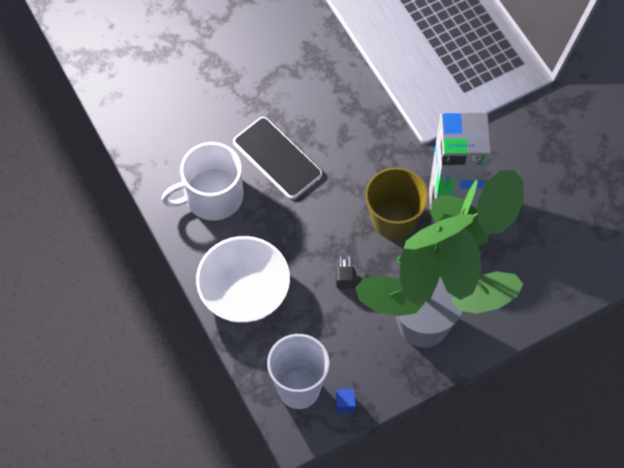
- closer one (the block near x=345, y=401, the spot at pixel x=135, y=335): The block near x=345, y=401.
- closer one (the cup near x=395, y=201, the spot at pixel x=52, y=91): The cup near x=395, y=201.
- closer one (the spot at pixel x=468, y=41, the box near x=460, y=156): The box near x=460, y=156.
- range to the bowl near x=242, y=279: 7.1 feet.
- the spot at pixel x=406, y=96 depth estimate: 7.5 feet.
